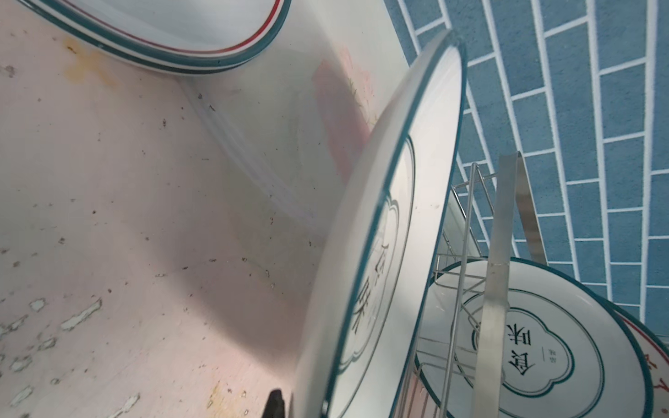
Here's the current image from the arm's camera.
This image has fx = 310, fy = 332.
What distance separates the surface at 426,214 from the camera?
(1) 81.0 cm
(2) 9.5 cm
(3) 19.5 cm
(4) 39.7 cm
Answer:
(3)
In three-dimensional space, how far apart are the surface at 352,353 and the surface at 149,233?
(1) 6.3 cm
(2) 3.6 cm
(3) 2.0 cm
(4) 11.3 cm
Answer:
(4)
From where this photo was taken, how far away is the surface at 149,233?
(1) 20.4 cm
(2) 29.1 cm
(3) 14.2 cm
Answer:
(3)
I need to know which of the surface at 352,353 and the surface at 604,127 is farther from the camera.
(1) the surface at 352,353
(2) the surface at 604,127
Answer:
(2)
Please report the distance between the lens and the surface at 42,291.
(1) 10.7 cm
(2) 17.3 cm
(3) 28.0 cm
Answer:
(1)
